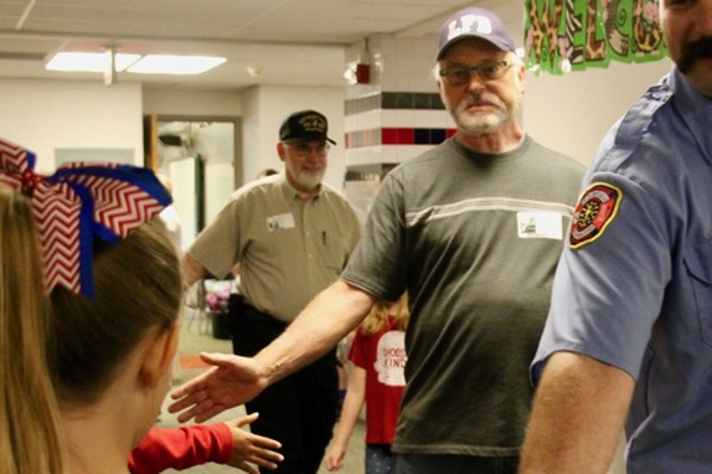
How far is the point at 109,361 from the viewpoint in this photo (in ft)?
4.42

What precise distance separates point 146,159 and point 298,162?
10003mm

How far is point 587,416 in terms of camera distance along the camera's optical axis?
6.19 ft

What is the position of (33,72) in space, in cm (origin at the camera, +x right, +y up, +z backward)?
(-324, 165, -1371)

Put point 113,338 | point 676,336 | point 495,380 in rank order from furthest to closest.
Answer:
point 495,380
point 676,336
point 113,338

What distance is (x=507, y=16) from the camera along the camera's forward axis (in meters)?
7.83

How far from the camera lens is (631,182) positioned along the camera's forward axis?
1994 millimetres

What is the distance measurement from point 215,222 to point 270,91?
956 cm

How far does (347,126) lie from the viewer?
1013cm

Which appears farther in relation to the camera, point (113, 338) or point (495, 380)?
point (495, 380)

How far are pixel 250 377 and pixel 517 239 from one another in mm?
902

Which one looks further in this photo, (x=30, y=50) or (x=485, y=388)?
(x=30, y=50)

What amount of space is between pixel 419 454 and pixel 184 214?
15704mm

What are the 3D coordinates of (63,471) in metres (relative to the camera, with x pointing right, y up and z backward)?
(-0.28, -0.22, -1.28)

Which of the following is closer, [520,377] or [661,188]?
[661,188]

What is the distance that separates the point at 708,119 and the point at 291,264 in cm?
373

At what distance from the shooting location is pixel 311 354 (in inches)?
118

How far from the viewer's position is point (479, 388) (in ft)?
10.4

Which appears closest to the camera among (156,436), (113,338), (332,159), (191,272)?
(113,338)

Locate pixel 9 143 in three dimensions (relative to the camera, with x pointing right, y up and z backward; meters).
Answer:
(-0.34, 0.09, -1.36)

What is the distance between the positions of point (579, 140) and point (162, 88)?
1028cm

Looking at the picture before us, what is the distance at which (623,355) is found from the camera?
75.1 inches

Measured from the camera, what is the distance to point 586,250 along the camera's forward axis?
1.98 meters
